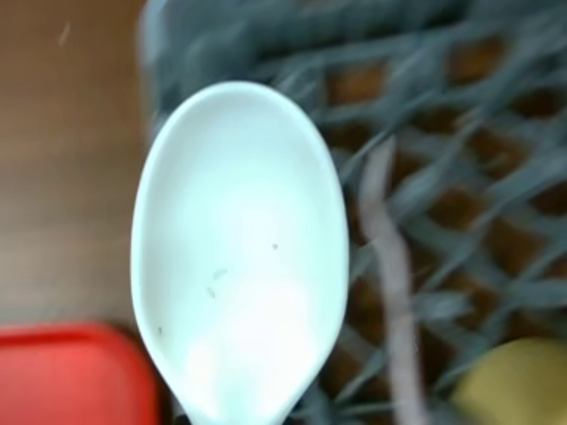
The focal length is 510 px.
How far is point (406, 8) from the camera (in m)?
0.269
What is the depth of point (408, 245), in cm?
28.7
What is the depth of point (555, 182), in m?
0.278
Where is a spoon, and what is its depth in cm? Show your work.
Position in the image: (237, 228)
Opposite edges: (135, 309), (343, 309)
Size in pixels = 343 - 135 = 208 px
Physical size ≈ 3.8 cm
Distance = focal length · physical size / size in pixels = 510 · 3.8 / 208 = 9.3 cm
